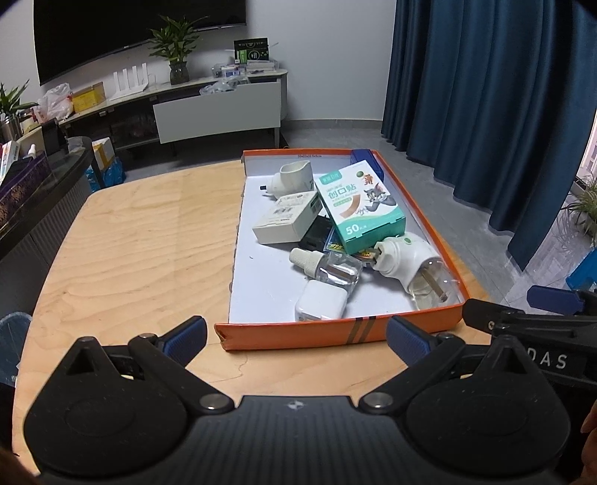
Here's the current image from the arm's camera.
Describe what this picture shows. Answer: A black gripper with blue pads faces a table holding an open orange-edged box of small white plug-in items, a little bottle and cartons, in a room with a TV cabinet, plants and long curtains.
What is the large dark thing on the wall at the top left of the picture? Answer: A television
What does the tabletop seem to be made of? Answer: Light-coloured wood
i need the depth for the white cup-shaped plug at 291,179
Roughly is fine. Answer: It's 35 cm away.
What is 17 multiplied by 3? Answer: 51
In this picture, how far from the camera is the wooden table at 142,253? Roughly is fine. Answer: 32 cm.
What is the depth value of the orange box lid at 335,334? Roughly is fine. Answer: 22 cm from the camera.
